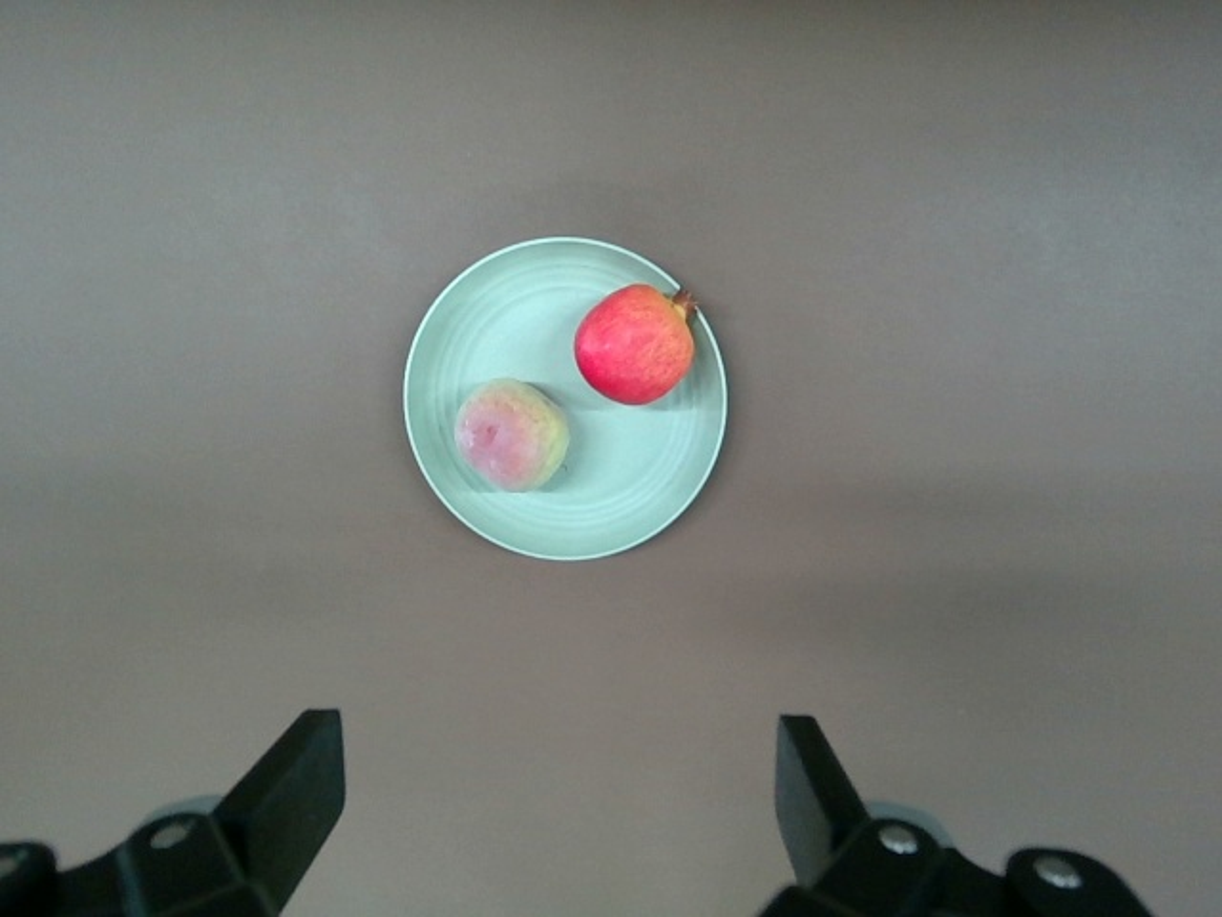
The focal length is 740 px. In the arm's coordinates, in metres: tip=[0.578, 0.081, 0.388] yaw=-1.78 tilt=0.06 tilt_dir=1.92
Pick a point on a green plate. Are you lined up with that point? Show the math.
Green plate: pixel (638, 463)
Where the gripper would land: (621, 466)
Offset right in the picture ≈ 0.013 m
Offset up in the picture ≈ 0.002 m
Picture right, in the arm's axes = (cos(yaw), sin(yaw)) = (cos(-1.78), sin(-1.78)) = (-0.208, -0.978)
Picture up, in the arm's axes = (-sin(yaw), cos(yaw)) = (0.978, -0.208)
Move = offset right * picture right + offset up * picture up = 0.013 * (-0.208, -0.978) + 0.002 * (0.978, -0.208) = (-0.001, -0.013) m
Target = tip + move = (0.578, 0.081) + (-0.001, -0.013) = (0.577, 0.068) m
Length of the move = sqrt((-0.001)^2 + (-0.013)^2) = 0.013 m
Lined up (within 0.02 m)? 0.013 < 0.02, so yes
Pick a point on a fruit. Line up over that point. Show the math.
Fruit: pixel (634, 348)
Where the gripper would land: (621, 466)
Offset right in the picture ≈ 0.012 m
Offset up in the picture ≈ 0.084 m
Picture right, in the arm's axes = (cos(yaw), sin(yaw)) = (cos(-1.78), sin(-1.78)) = (-0.208, -0.978)
Picture up, in the arm's axes = (-sin(yaw), cos(yaw)) = (0.978, -0.208)
Move = offset right * picture right + offset up * picture up = 0.012 * (-0.208, -0.978) + 0.084 * (0.978, -0.208) = (0.080, -0.029) m
Target = tip + move = (0.578, 0.081) + (0.080, -0.029) = (0.658, 0.052) m
Length of the move = sqrt(0.080^2 + (-0.029)^2) = 0.085 m
Lined up already (within 0.02 m)? 0.085 >= 0.02, so no
